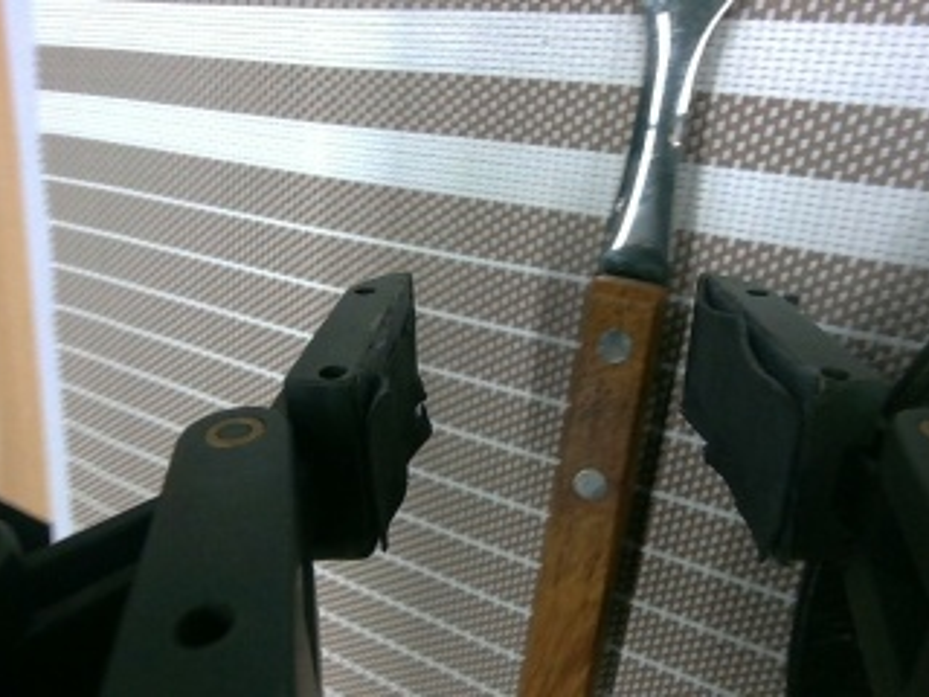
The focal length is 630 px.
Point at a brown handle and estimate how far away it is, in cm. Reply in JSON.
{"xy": [625, 309], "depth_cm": 10.8}
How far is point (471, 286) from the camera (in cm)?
13.1
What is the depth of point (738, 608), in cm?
12.1
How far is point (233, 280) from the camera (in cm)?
15.9
